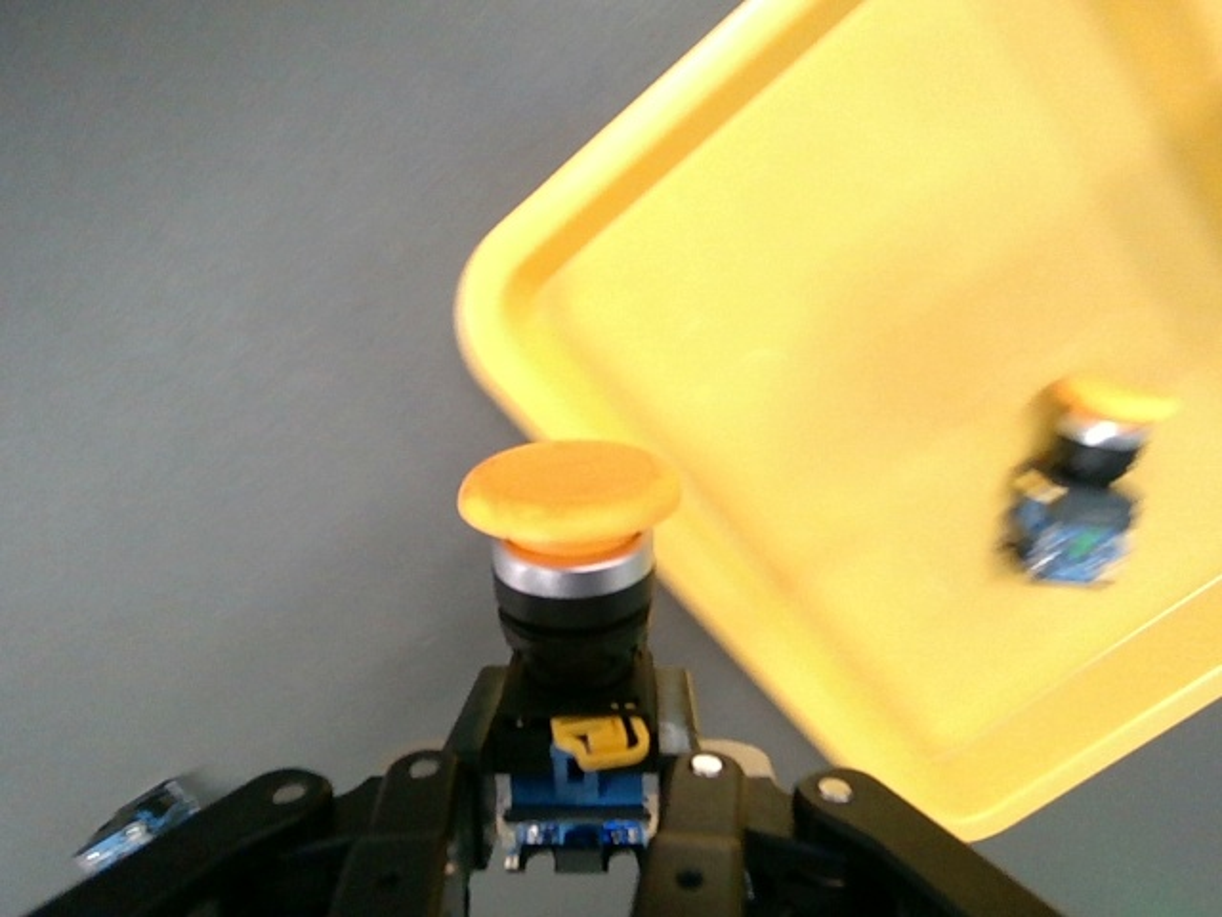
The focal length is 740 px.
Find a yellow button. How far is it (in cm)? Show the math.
Pixel: (575, 501)
Edges: (459, 501), (676, 501)
Apparent size = 676 - 459 = 217 px
Actual size ≈ 3.8 cm
Depth = focal length × actual size / apparent size = 740 × 3.8 / 217 = 13.0 cm
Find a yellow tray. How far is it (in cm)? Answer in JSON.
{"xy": [821, 268], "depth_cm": 27.9}
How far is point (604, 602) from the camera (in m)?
0.126
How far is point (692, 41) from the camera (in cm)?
25.6
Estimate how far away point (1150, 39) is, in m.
0.250
